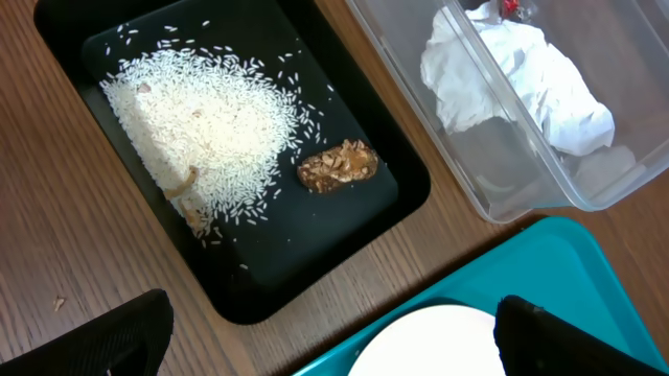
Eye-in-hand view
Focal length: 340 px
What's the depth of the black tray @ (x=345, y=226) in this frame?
28.5 centimeters
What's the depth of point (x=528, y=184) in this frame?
25.3 centimeters
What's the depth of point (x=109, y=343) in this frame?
6.9 centimeters
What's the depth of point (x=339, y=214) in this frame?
28.6 centimeters
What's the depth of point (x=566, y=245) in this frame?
32.6 centimeters
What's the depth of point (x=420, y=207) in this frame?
30.3 centimeters
